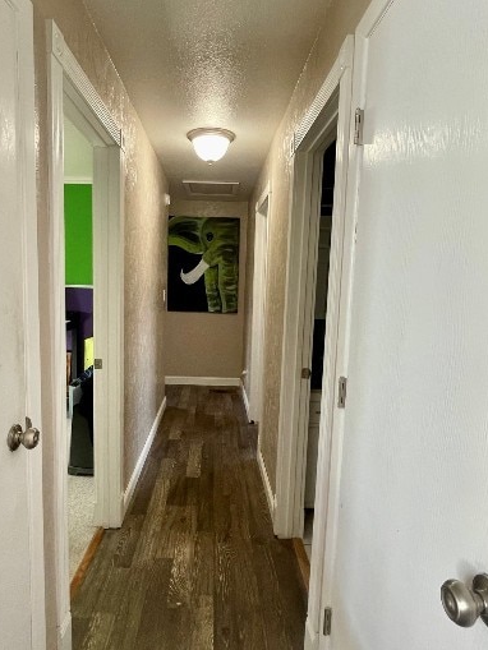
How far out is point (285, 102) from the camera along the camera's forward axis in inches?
93.5

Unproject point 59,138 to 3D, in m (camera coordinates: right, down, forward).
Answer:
(-0.60, -0.60, 1.29)

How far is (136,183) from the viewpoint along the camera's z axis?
2.58 m

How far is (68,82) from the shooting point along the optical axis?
4.52ft

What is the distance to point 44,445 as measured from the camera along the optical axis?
127 centimetres

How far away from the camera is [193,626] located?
1.68 meters

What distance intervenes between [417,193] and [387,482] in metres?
0.62

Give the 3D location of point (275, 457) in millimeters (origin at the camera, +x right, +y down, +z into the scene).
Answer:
(169, 771, 2444)

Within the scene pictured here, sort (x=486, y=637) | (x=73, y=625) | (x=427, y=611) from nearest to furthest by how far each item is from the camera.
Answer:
(x=486, y=637) → (x=427, y=611) → (x=73, y=625)

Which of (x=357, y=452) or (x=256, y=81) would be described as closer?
(x=357, y=452)

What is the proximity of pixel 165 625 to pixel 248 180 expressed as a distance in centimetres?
370

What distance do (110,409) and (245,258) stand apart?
10.8ft

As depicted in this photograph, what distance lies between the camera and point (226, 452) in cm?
345

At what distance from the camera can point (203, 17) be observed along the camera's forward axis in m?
1.59

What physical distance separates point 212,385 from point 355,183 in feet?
14.4

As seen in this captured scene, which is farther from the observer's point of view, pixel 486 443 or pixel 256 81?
pixel 256 81

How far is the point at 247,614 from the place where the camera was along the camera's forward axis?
177cm

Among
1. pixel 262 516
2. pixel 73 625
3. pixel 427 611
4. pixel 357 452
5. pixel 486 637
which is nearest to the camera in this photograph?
pixel 486 637

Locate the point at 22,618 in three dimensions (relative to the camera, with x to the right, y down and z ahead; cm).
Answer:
(-62, 82, 111)

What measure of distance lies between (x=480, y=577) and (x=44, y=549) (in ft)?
4.03

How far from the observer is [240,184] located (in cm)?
433

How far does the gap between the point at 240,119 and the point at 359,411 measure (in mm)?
2157

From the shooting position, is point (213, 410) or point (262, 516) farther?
point (213, 410)
